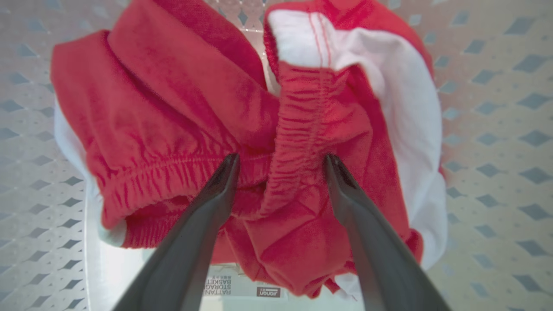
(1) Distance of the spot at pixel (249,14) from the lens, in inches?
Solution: Depth: 6.0 in.
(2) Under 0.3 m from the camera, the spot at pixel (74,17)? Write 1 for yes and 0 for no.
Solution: 1
